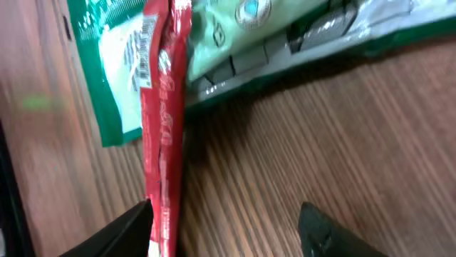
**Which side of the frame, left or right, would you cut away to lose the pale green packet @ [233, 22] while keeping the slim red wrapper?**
Right.

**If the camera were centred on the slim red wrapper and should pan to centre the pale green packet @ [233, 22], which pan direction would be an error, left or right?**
Left.

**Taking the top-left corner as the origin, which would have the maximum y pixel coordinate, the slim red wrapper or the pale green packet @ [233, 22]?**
The slim red wrapper.

